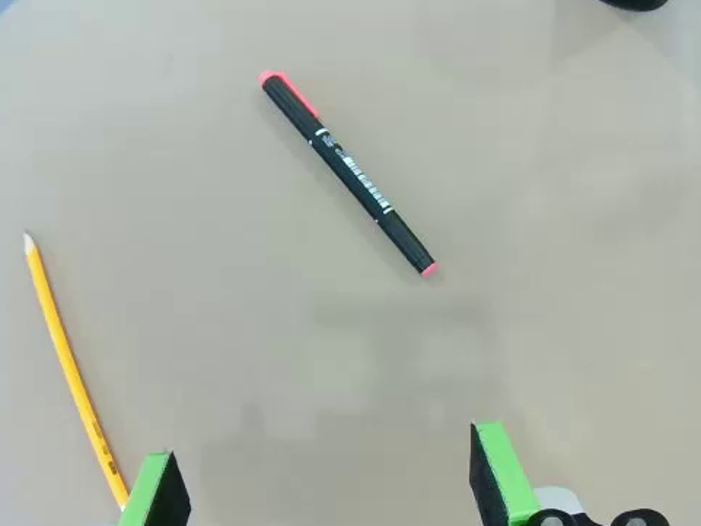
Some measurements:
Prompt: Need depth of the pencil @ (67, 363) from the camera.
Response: Roughly 0.257 m.

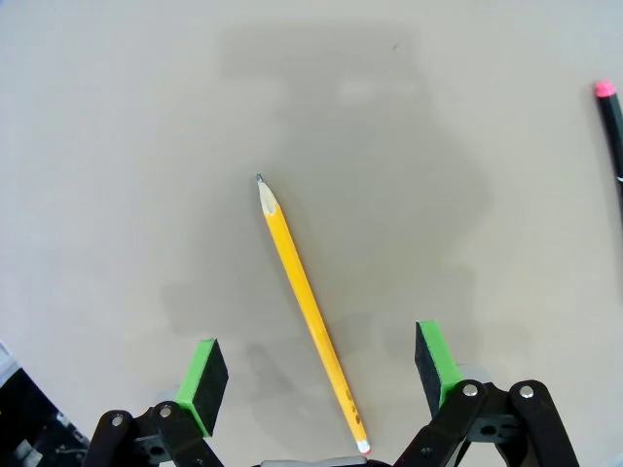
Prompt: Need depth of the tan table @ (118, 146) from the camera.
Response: Roughly 0.147 m.

